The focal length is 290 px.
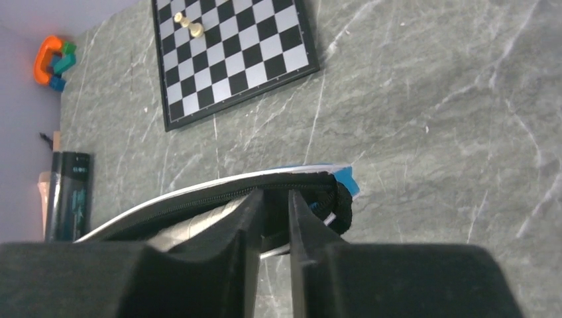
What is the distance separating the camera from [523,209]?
321mm

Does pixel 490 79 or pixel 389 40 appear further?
pixel 389 40

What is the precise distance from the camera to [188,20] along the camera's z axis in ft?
1.65

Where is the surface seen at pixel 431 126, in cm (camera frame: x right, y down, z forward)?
(18.7, -4.0, 37.0)

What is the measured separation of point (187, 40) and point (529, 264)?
2.021 ft

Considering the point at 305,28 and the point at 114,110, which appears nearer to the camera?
the point at 305,28

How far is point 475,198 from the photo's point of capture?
0.34 m

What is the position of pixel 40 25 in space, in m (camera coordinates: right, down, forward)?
(-0.617, -0.332, 0.716)

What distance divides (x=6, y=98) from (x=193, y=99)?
0.55 meters

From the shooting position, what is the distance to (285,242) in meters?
0.15

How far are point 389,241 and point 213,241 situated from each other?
1.142 feet

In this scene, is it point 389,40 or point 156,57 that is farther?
point 156,57

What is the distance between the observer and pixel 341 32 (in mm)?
437

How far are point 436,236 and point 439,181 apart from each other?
0.07 metres

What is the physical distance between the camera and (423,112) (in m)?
0.38

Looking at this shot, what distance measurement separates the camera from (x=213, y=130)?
20.61 inches

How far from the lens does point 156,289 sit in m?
0.04

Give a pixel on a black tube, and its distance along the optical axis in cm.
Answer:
(69, 195), 62.4 cm
